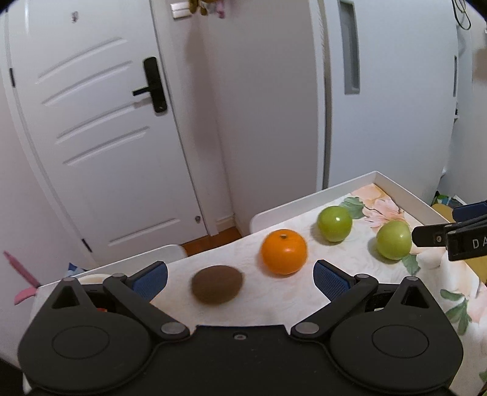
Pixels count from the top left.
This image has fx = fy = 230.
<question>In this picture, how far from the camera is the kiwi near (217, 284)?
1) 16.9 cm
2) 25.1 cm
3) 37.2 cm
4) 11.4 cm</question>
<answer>2</answer>
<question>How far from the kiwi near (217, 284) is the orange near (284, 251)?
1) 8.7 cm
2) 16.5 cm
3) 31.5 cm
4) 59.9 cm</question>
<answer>1</answer>
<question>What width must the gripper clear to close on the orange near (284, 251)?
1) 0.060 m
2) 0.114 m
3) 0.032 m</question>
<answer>1</answer>
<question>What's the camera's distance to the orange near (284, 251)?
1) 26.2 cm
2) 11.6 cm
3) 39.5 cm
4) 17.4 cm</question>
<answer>1</answer>
